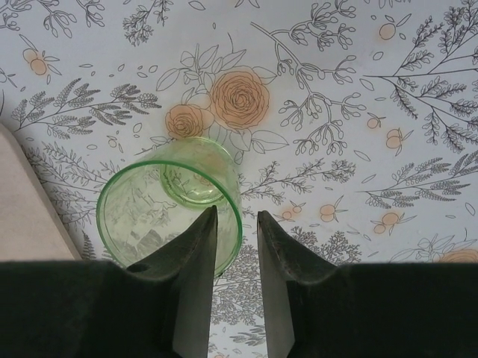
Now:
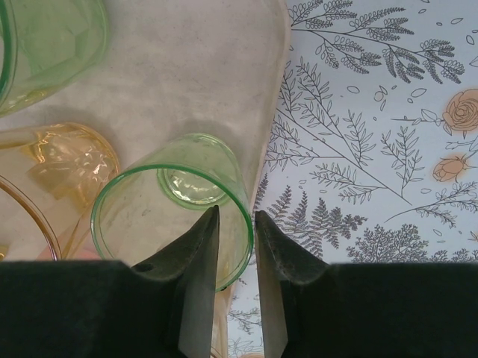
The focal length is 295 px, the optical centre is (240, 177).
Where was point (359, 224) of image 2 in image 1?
hidden
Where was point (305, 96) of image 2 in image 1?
[65, 166]
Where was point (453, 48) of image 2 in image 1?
[135, 86]
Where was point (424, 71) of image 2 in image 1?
[129, 111]
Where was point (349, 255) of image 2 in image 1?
hidden
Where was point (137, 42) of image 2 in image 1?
out of view
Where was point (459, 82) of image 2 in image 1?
[160, 106]
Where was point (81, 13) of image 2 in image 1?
out of view
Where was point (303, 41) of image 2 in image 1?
[35, 131]
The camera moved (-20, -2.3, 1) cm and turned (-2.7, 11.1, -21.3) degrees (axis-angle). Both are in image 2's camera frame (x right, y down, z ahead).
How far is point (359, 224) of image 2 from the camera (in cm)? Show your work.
Same point in image 1: hidden, so can't triangulate
Depth ≈ 21.9 cm
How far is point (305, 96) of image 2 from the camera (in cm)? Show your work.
Same point in image 1: (65, 166)
Lens distortion: small
With the camera's turn undone = (65, 166) rotated by (2.7, -11.1, 21.3) degrees = (-2, 65)
Parallax in x = -2 − 305 = -307 px
Pixels from centre = -2 − 240 = -242 px
Depth = (focal length × move right − pixels from centre × move ahead) / parallax = (295 × (-20) − (-242) × 1) / (-307) = (-5900 − (-242)) / (-307) = -5658 / (-307) = 18.4 cm
